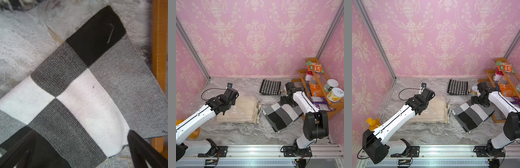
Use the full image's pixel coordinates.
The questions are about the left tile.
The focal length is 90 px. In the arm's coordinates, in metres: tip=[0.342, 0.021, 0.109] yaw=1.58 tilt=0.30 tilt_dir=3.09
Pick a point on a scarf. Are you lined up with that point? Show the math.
Scarf: at (77, 87)
Where the gripper would land: (80, 103)
Error right in the picture: about -0.007 m
Error up in the picture: about 0.030 m
Picture right, in the arm's axes = (cos(yaw), sin(yaw)) = (cos(1.58), sin(1.58)) = (-0.009, 1.000)
Picture up, in the arm's axes = (-sin(yaw), cos(yaw)) = (-1.000, -0.009)
Move = error right * picture right + error up * picture up = -0.007 * (-0.009, 1.000) + 0.030 * (-1.000, -0.009) = (-0.030, -0.007) m
New position = tip + move = (0.342, 0.021) + (-0.030, -0.007) = (0.312, 0.014) m
Distance to move = sqrt((-0.030)^2 + (-0.007)^2) = 0.031 m
Lined up (within 0.02 m)? 0.031 >= 0.02, so no
